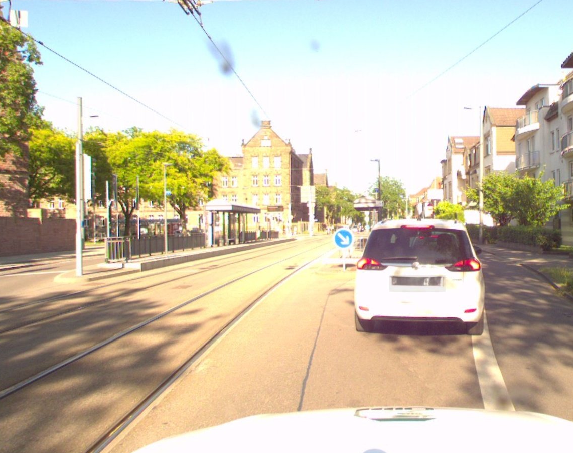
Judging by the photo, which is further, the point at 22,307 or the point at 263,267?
the point at 263,267

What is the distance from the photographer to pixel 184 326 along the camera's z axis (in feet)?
26.5

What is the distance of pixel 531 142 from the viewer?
3373 cm

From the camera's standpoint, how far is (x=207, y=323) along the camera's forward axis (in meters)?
8.28

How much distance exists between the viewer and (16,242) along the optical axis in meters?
31.4

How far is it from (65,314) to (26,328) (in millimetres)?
1343

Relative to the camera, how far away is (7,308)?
1138 cm

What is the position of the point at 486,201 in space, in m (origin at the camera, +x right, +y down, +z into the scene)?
(14.42, -1.79, 32.51)

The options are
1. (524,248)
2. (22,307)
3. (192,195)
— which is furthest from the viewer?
(192,195)

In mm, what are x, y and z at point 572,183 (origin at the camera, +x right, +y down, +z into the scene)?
(16074, -2421, 24543)

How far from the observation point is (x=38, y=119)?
38929 millimetres

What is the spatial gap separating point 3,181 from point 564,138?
134ft

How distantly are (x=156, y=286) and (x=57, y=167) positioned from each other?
1999 inches

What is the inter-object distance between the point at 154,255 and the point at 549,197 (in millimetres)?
21177

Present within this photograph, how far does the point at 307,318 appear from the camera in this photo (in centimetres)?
814

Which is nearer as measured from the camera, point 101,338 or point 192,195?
point 101,338

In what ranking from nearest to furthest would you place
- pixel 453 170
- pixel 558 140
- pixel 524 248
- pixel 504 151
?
pixel 524 248 < pixel 558 140 < pixel 504 151 < pixel 453 170

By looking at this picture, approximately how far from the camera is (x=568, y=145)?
25.1m

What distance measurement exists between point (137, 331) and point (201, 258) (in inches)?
689

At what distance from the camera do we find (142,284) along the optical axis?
1487 centimetres

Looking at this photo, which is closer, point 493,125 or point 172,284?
point 172,284

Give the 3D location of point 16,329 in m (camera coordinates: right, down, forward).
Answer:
(-4.08, 1.60, 8.78)

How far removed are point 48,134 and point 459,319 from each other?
64025 millimetres
